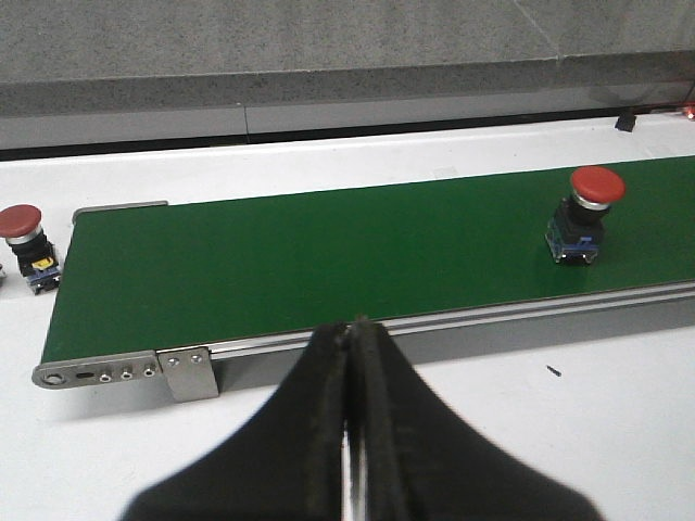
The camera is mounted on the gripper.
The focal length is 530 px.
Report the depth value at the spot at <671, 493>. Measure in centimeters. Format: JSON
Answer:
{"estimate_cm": 38.7}
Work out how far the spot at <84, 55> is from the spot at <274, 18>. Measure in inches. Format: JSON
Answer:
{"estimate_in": 8.8}
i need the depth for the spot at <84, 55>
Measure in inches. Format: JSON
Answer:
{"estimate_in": 23.1}
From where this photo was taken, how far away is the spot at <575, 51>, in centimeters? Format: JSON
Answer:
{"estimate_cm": 63.3}
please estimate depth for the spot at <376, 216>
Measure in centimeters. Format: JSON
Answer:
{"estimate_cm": 47.3}
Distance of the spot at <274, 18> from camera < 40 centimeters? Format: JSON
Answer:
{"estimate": false}
